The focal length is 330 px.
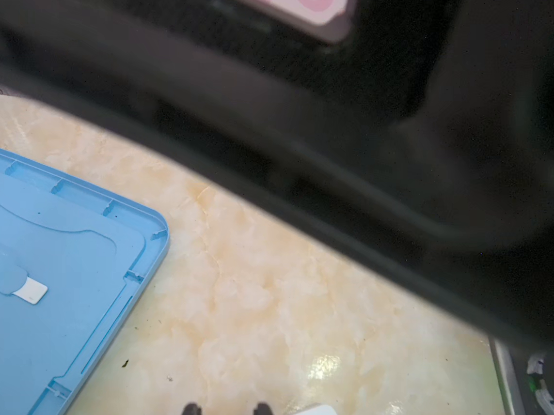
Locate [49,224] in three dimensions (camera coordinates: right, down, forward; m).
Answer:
(-0.247, 0.017, 0.315)

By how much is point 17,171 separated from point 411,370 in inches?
18.38

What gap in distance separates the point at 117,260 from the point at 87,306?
5.0 cm

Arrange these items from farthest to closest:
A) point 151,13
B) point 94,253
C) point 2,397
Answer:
point 94,253 > point 2,397 > point 151,13

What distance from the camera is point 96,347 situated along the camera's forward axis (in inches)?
9.65

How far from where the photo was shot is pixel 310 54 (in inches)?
2.55

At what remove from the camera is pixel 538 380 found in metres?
0.27

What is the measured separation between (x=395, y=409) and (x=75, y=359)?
0.26 meters

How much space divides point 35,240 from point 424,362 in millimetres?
384

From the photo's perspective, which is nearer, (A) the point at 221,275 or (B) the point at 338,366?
(B) the point at 338,366

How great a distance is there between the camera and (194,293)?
0.969ft

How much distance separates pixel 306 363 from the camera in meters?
0.27

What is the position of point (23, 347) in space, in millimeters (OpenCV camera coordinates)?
(-217, 112, 237)

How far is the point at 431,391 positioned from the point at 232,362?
0.16 metres

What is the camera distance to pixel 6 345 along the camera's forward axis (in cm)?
23.6

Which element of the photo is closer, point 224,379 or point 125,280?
point 224,379

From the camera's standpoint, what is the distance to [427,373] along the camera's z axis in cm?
27.9

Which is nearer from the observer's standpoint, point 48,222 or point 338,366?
point 338,366

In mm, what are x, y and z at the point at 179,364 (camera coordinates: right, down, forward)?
(-83, 124, 253)

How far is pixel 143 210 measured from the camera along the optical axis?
33.4 centimetres

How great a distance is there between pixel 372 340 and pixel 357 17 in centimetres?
27.5

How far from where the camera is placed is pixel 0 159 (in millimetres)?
366

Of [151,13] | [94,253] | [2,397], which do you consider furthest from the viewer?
[94,253]
